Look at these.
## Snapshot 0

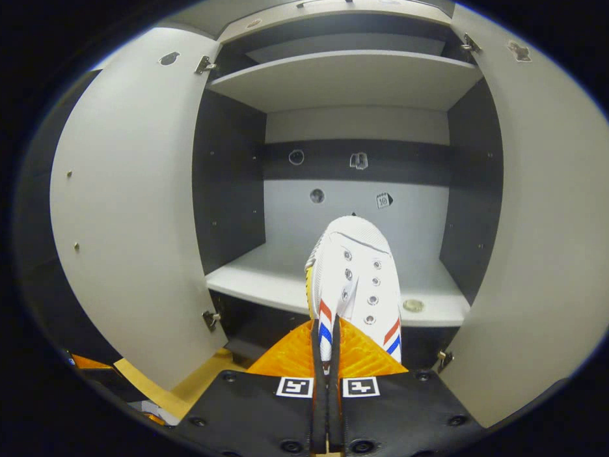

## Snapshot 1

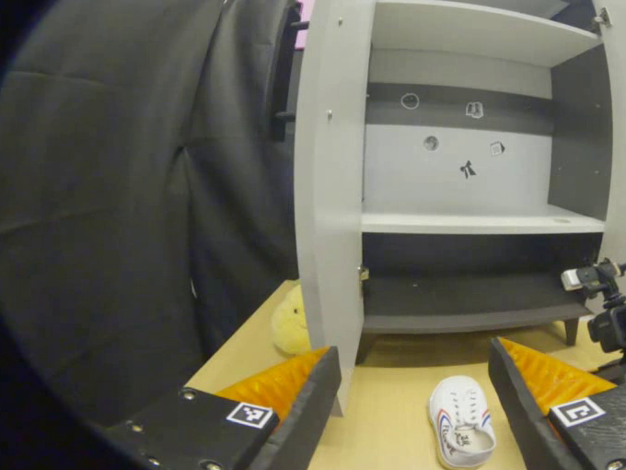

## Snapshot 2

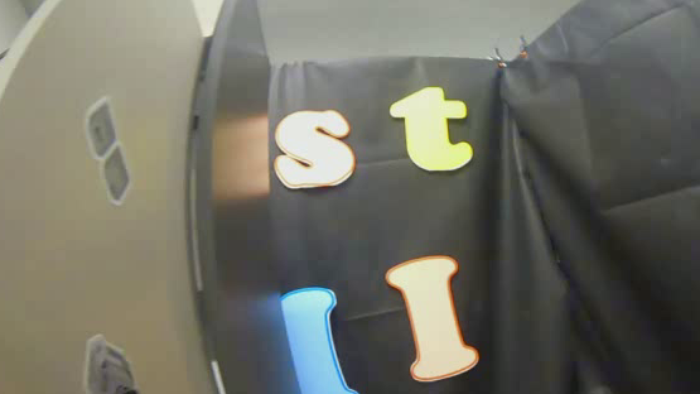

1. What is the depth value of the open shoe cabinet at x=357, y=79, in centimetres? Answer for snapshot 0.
29.5
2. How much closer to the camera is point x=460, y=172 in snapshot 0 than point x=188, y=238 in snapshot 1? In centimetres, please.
54.9
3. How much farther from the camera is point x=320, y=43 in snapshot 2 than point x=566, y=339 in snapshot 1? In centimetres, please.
82.0
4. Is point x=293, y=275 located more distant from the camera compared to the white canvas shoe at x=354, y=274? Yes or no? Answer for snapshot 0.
Yes
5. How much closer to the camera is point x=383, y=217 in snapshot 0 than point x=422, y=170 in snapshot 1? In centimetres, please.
13.0
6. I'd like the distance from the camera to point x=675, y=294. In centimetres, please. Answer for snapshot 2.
50.1
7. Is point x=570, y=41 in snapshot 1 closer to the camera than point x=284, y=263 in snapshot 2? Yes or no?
Yes
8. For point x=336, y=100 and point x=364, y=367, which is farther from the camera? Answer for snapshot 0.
point x=336, y=100
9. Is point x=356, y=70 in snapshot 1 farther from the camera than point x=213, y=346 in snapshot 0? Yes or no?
No
